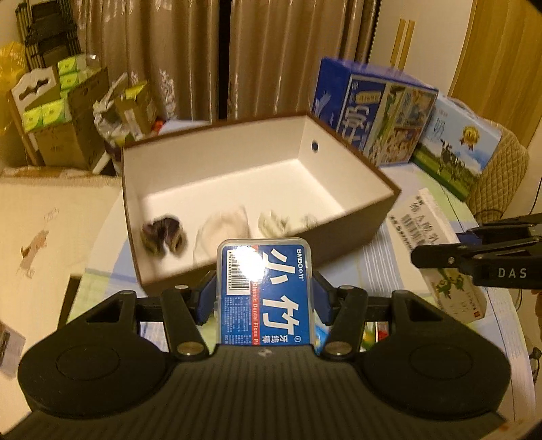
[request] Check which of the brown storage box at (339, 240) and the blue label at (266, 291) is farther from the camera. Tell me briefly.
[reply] The brown storage box, it's more distant.
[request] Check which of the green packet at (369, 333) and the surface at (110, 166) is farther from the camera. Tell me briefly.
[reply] The surface at (110, 166), it's more distant.
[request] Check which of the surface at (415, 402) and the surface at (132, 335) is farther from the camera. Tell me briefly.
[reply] The surface at (132, 335), it's more distant.
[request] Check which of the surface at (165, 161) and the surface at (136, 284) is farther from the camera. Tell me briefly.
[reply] The surface at (165, 161), it's more distant.
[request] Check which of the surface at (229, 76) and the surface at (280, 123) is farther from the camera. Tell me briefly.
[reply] The surface at (229, 76), it's more distant.
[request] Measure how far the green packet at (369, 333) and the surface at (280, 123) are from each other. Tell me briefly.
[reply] I get 37.0 centimeters.
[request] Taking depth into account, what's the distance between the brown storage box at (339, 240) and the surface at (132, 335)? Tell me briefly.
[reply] I get 28.7 centimeters.
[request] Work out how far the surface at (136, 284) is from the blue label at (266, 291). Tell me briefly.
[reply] About 25.8 centimeters, straight-line.
